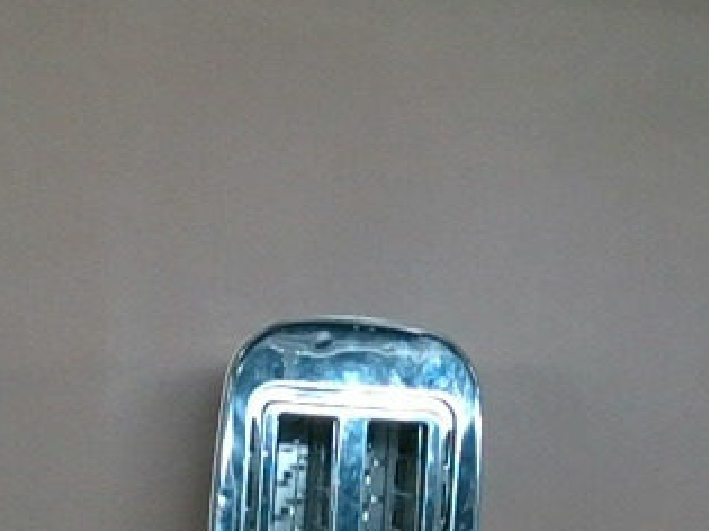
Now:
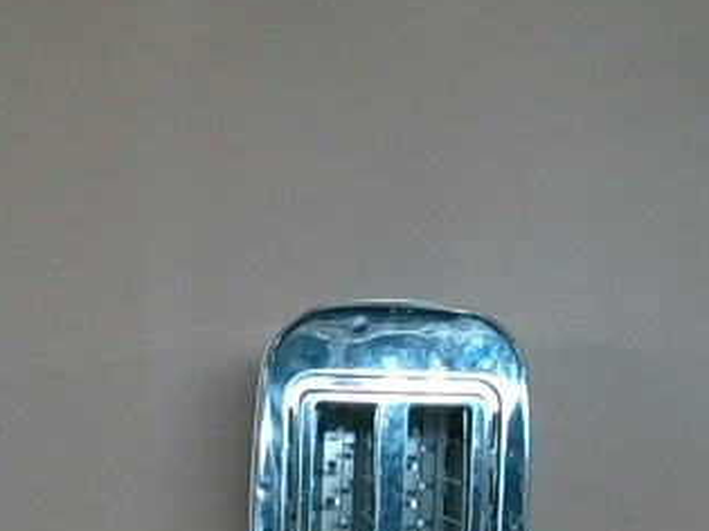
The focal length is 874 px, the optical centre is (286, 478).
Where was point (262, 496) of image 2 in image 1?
[222, 503]
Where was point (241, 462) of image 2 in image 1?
[201, 470]
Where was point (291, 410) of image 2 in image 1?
[254, 421]
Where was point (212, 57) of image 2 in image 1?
[181, 71]
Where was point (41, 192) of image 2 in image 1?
[4, 193]
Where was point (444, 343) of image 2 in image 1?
[403, 361]
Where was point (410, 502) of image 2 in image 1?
[363, 514]
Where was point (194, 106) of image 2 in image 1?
[162, 118]
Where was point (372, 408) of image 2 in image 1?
[331, 421]
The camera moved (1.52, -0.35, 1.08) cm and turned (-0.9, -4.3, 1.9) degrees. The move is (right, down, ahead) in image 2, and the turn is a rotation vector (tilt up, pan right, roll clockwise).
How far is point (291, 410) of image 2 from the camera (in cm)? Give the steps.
In image 1: (254, 421)
Lens distortion: small
With the camera's turn undone = (254, 421) rotated by (0.9, 4.3, -1.9) degrees = (318, 407)
Shift in x = 318 - 291 = 27 px
Pixels from centre = 318 - 286 = 32 px
Depth = (focal length * move right - pixels from centre * move ahead) / shift = (874 * 1.52 - 32 * 1.08) / 27 = (1328.48 - 34.56) / 27 = 1293.92 / 27 = 47.9 cm
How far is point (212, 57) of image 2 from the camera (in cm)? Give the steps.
In image 1: (181, 71)
Lens distortion: small
With the camera's turn undone = (181, 71) rotated by (0.9, 4.3, -1.9) degrees = (233, 60)
Shift in x = 233 - 212 = 21 px
Pixels from centre = 233 - 286 = -53 px
Depth = (focal length * move right - pixels from centre * move ahead) / shift = (874 * 1.52 - (-53) * 1.08) / 21 = (1328.48 - (-57.24)) / 21 = 1385.72 / 21 = 66.0 cm
